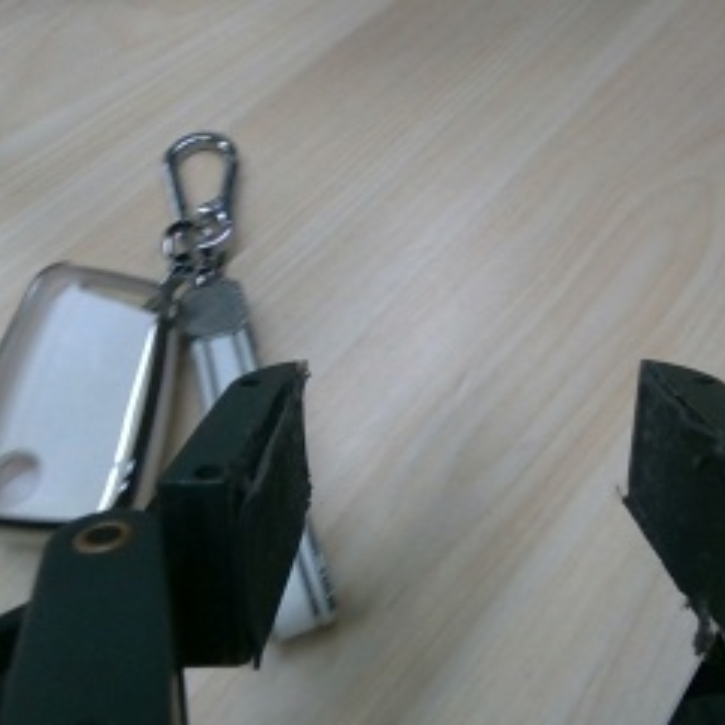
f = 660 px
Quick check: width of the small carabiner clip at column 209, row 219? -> About 1.8 centimetres
